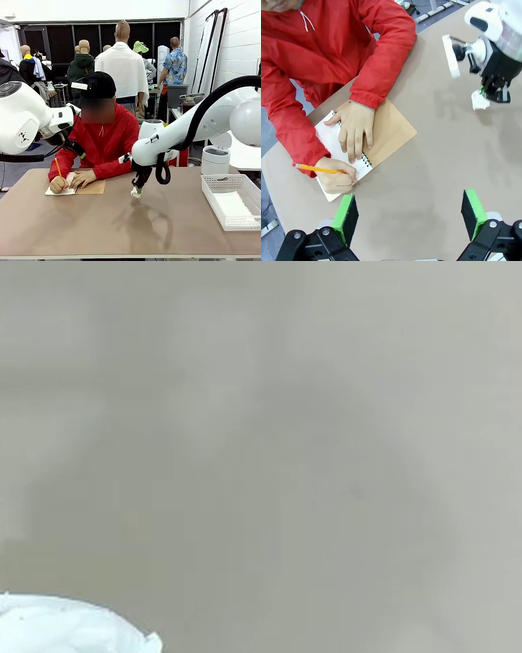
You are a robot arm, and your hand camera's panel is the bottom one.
Operator: Please give distance of the spot at pixel 415,324 from the spot at pixel 113,571. Give it in centimeters. Leave out the unit.
Robot: 10.1
Operator: What distance is the spot at pixel 267,615 from the camera at in centimeters? Leave out the unit.
Robot: 18.4
Operator: Length of the straight line joining the spot at pixel 181,504 and the spot at pixel 334,291 in centimeters? Leave out the unit.
Robot: 6.6
Operator: What's the depth of the spot at pixel 113,571 in this frame in centimeters? Leave out the unit.
Robot: 17.4
Operator: Depth of the spot at pixel 45,326 from the viewer in centimeters? Leave out the unit.
Robot: 16.4
Operator: I'm checking: the spot at pixel 334,291 further than 40 cm from the camera?
Robot: No
